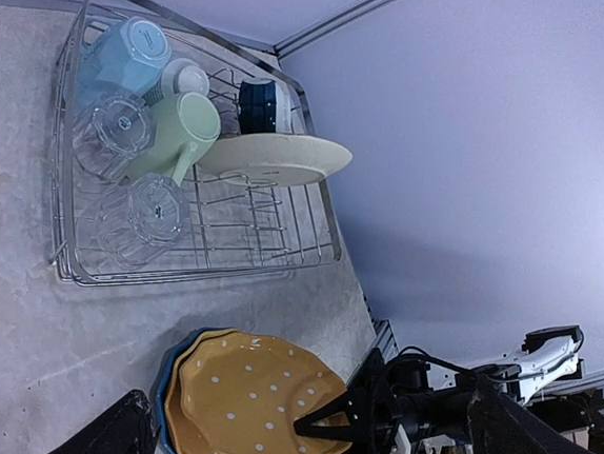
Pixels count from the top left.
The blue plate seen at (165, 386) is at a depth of 34.4 cm.
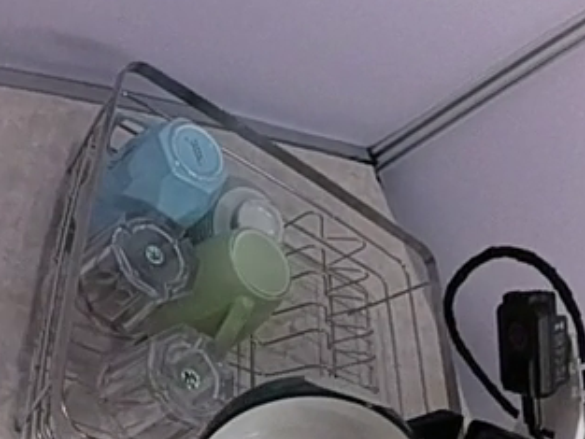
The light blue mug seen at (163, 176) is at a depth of 44.1 cm.
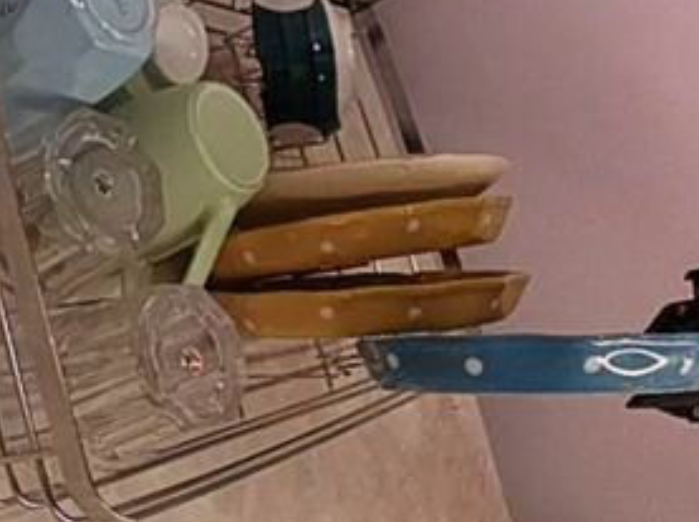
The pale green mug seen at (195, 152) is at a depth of 40.3 cm.
